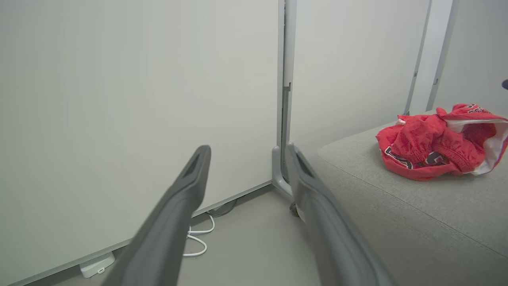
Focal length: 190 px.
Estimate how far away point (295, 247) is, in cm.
66.5
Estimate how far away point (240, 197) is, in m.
0.909
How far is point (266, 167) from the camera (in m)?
0.857
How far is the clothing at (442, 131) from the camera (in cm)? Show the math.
Real span ≈ 13.1 cm
Opposite edges: (440, 108), (446, 173)
Apparent span = sqrt((446 - 440)^2 + (173 - 108)^2) = 65 px
Depth = focal length * real span / apparent span = 190 * 13.1 / 65 = 38.3 cm
